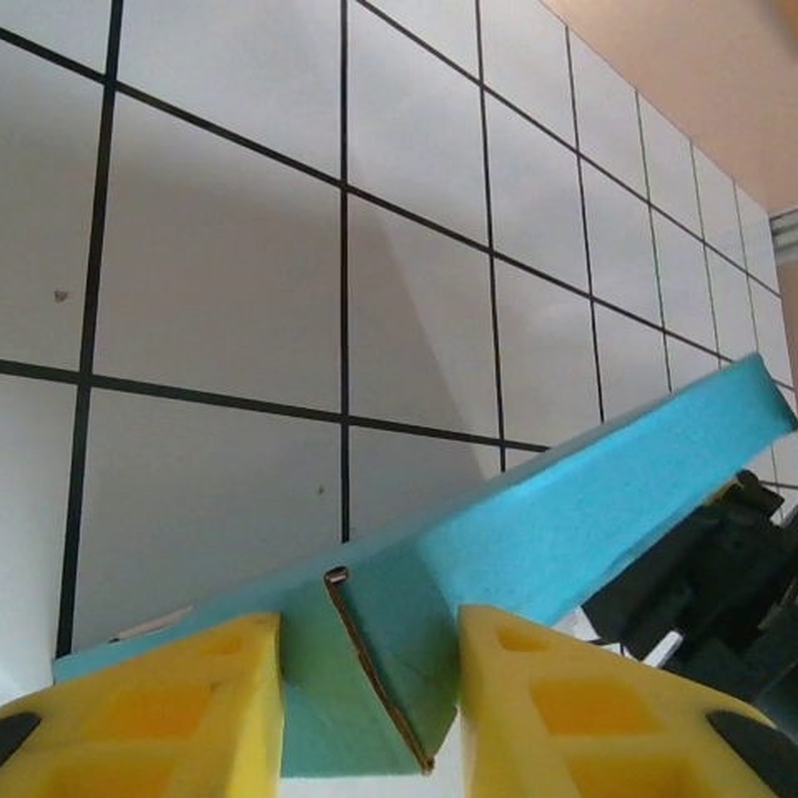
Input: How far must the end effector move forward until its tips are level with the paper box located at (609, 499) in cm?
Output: 4.2 cm
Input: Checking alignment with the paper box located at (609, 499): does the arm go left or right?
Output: right
